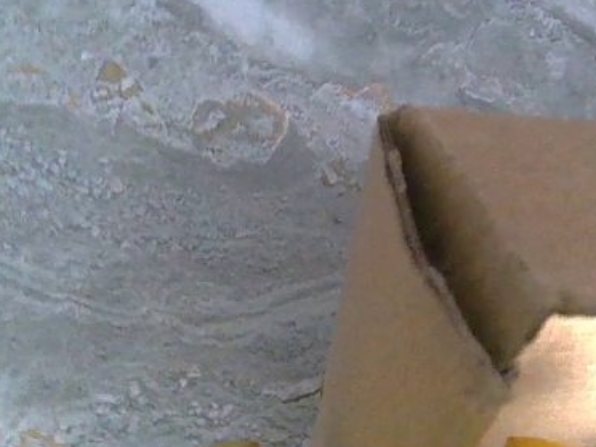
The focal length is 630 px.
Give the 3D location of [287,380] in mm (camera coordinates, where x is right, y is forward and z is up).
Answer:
(-2, 158, -39)

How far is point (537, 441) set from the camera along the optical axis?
83 millimetres

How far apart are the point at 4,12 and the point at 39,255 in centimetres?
5.3

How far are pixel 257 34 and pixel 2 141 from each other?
0.06 m

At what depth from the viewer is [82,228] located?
148 millimetres

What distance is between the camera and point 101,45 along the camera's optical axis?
145 mm

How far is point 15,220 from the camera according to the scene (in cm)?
14.5

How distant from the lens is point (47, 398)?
0.490 ft

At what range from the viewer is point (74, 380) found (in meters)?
0.15

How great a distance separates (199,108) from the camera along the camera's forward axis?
0.491 feet

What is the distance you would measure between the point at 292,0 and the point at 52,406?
0.11 metres

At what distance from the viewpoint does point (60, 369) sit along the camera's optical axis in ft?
0.49

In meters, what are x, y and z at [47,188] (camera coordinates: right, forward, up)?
(-0.055, 0.146, 0.008)

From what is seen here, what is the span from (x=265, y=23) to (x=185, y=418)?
96 mm

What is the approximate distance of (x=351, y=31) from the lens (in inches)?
6.04

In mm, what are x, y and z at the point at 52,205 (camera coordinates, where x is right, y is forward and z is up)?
(-54, 146, 4)
